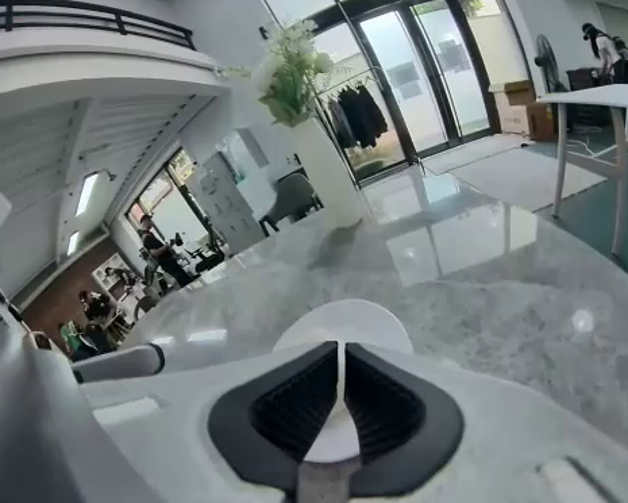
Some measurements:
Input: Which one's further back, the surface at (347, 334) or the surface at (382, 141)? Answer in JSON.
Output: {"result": "surface at (382, 141)"}
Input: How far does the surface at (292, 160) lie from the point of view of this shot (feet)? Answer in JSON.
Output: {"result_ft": 9.9}
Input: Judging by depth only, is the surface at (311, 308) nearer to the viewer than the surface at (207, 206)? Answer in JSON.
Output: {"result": true}
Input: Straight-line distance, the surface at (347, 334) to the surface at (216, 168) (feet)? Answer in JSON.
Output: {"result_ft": 11.2}
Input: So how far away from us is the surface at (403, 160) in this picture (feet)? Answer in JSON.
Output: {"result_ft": 9.6}
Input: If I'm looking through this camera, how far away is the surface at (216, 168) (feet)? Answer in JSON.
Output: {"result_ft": 9.6}
